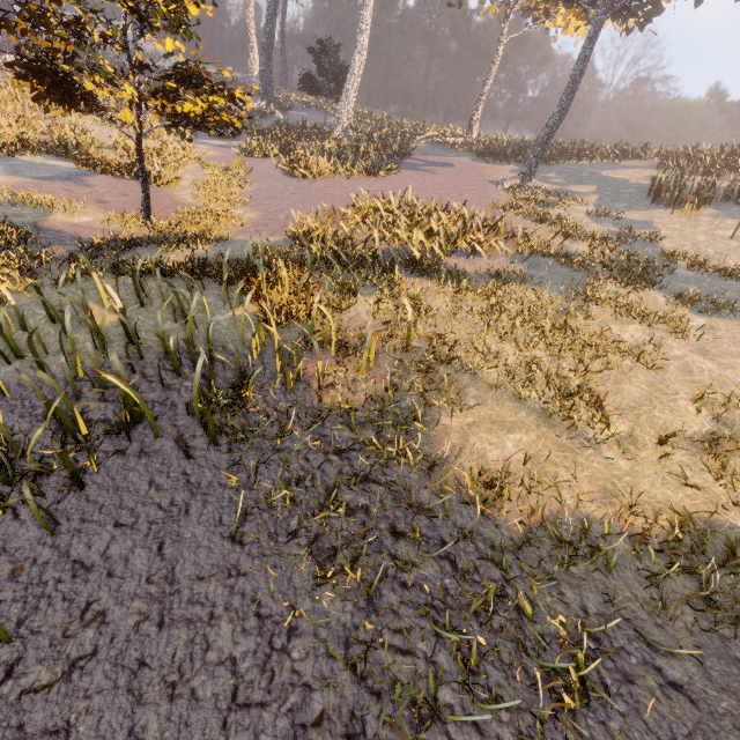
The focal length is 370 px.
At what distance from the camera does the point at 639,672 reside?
3137 mm

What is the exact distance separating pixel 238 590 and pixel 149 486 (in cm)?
170

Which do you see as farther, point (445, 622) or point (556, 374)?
point (556, 374)

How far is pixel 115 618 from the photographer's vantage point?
3213mm

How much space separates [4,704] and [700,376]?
9838mm

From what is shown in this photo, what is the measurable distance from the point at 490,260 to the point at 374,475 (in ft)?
28.5

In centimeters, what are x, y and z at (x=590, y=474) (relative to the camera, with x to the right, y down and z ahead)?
(286, 136, 481)

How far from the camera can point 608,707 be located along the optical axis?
2943 millimetres

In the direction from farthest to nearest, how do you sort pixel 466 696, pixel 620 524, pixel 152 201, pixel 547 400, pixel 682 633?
pixel 152 201, pixel 547 400, pixel 620 524, pixel 682 633, pixel 466 696

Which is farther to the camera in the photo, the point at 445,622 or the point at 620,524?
the point at 620,524

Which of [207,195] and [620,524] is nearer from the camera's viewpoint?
[620,524]

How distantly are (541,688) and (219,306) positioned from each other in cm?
760

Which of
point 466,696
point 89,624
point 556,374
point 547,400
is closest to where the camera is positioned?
point 466,696

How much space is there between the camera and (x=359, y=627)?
10.1 ft

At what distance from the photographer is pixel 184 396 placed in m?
5.50

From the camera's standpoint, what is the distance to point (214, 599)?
3.38 meters

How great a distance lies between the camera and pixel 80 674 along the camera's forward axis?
2896 millimetres

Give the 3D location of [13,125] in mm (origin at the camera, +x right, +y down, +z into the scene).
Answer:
(-17278, -11845, 17922)

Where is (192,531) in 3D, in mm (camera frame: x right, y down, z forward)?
(-1860, 1690, 3877)

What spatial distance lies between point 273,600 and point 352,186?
58.2ft

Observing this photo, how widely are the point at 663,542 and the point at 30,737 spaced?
5.80 metres

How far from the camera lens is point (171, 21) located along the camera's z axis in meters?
8.34

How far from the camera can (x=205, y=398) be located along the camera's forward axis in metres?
5.29
